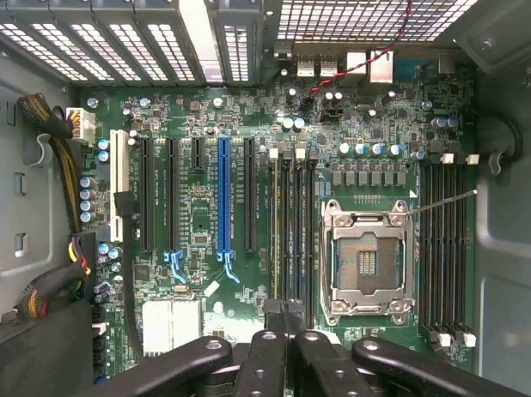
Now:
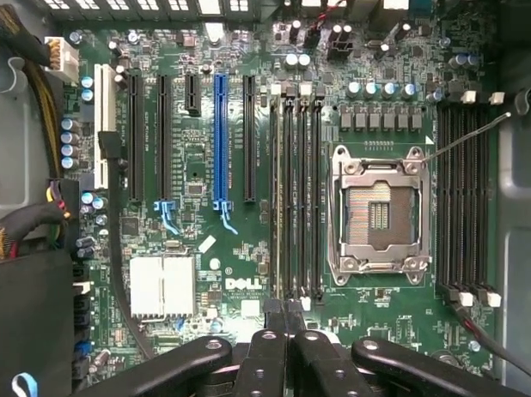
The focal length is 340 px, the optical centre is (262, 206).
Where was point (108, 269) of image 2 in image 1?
[122, 311]
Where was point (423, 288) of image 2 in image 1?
[406, 327]
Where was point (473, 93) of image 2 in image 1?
[451, 155]
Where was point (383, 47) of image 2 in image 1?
[371, 112]
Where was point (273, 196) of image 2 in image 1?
[271, 246]
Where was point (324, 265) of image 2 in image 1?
[317, 307]
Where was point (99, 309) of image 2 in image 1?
[114, 347]
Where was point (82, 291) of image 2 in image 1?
[99, 333]
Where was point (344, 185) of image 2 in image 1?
[335, 236]
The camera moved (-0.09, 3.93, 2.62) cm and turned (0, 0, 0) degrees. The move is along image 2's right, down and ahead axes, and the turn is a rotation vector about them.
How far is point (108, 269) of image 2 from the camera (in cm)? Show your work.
Same point in image 1: (122, 311)
Lens distortion: small
With the camera's turn undone = (122, 311) rotated by (0, 0, 0) degrees = (122, 311)
Shift in y = 311 − 269 = 42 px
Pixels from centre = 311 − 206 = 105 px
Depth = (focal length × move down − pixels from centre × move ahead) / shift = (340 × 3.93 − 105 × 2.62) / 42 = (1336.2 − 275.1) / 42 = 1061.1 / 42 = 25.3 cm
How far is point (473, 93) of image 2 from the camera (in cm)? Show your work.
Same point in image 1: (451, 155)
Lens distortion: small
With the camera's turn undone = (451, 155) rotated by (0, 0, 0) degrees = (451, 155)
Shift in y = 155 − 93 = 62 px
Pixels from centre = 155 − 206 = -51 px
Depth = (focal length × move down − pixels from centre × move ahead) / shift = (340 × 3.93 − (-51) × 2.62) / 62 = (1336.2 − (-133.62)) / 62 = 1469.82 / 62 = 23.7 cm
